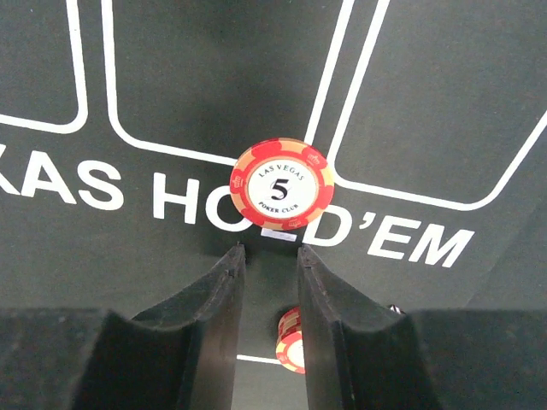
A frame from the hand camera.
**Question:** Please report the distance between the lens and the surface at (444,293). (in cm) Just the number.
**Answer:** 16.6

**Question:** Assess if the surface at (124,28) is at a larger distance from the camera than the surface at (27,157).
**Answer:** No

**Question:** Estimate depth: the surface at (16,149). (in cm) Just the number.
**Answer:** 12.3

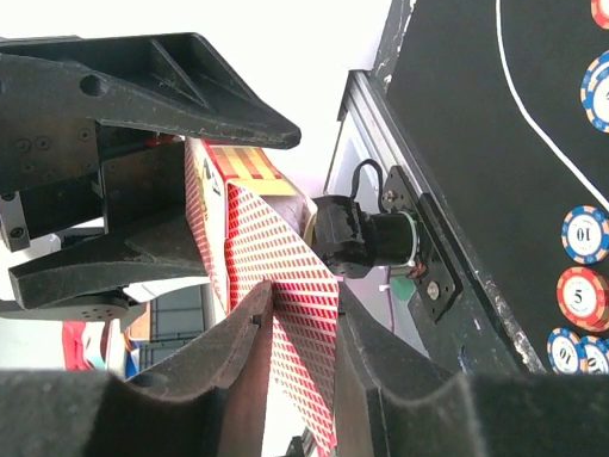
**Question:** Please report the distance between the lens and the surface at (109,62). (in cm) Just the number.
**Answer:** 19.4

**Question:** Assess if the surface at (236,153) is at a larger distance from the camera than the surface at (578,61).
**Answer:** No

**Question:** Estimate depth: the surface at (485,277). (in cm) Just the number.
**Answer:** 46.0

